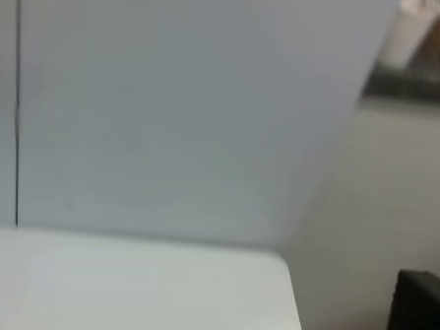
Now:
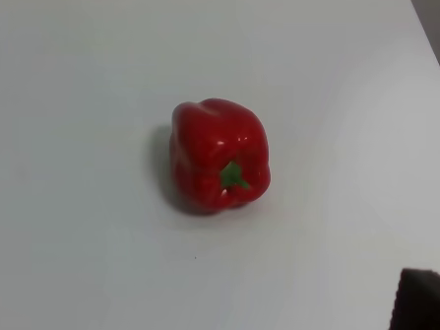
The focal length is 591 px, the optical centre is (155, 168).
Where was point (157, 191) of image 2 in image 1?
out of view
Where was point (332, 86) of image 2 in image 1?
out of view
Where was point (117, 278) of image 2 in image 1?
out of view
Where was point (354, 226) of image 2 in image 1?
out of view
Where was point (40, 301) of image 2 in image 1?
out of view
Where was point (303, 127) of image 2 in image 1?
out of view
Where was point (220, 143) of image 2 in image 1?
out of view
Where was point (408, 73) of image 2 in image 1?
out of view
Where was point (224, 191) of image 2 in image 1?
out of view
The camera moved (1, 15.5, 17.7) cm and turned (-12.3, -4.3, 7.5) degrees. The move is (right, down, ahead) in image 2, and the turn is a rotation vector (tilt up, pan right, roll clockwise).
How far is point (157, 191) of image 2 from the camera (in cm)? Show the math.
Same point in image 1: out of view, so can't triangulate
Estimated depth ≈ 46.7 cm
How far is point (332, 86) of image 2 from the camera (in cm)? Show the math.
Same point in image 1: out of view, so can't triangulate
Estimated depth ≈ 53.9 cm
